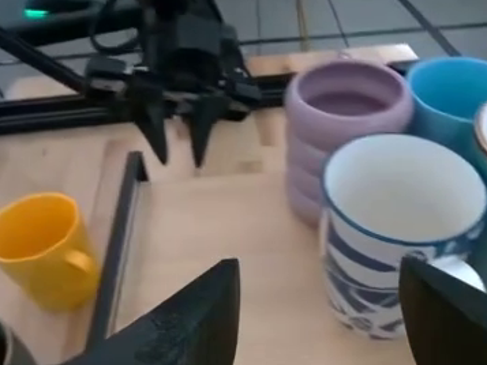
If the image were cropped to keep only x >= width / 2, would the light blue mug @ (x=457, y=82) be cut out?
no

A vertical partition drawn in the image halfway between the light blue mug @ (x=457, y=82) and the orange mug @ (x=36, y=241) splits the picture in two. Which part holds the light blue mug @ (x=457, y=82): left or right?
right

